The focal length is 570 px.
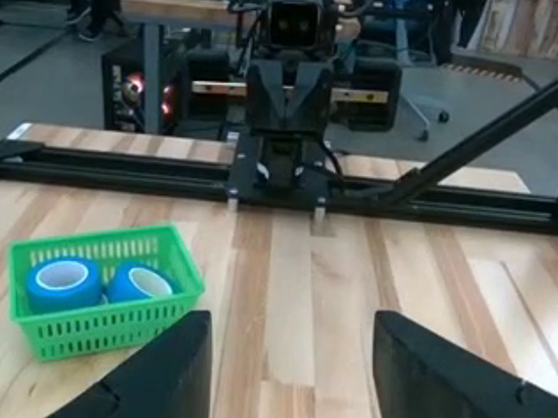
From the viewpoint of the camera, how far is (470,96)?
13.124 ft

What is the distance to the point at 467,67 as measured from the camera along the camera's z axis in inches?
181.87

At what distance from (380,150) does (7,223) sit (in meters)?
2.54

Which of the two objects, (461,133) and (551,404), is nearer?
(551,404)

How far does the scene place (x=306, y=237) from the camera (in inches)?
26.10

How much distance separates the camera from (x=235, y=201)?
0.70 m

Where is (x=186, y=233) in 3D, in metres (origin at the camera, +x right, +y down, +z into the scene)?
(-0.106, 0.028, 0.644)

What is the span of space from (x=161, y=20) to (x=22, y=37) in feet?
10.56

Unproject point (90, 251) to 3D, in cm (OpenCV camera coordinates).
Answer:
(-17.5, 3.9, 51.9)

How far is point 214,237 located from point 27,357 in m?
0.25

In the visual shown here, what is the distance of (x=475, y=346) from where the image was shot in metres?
0.53

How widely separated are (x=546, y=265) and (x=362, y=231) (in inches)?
8.21

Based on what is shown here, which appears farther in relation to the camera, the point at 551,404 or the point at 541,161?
the point at 541,161

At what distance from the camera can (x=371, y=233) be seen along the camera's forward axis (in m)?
0.69

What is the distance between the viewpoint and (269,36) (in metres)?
0.51

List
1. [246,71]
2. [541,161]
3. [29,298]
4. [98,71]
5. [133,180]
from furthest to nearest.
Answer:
[98,71] > [541,161] > [133,180] > [246,71] > [29,298]

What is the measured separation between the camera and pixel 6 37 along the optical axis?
444.8 centimetres
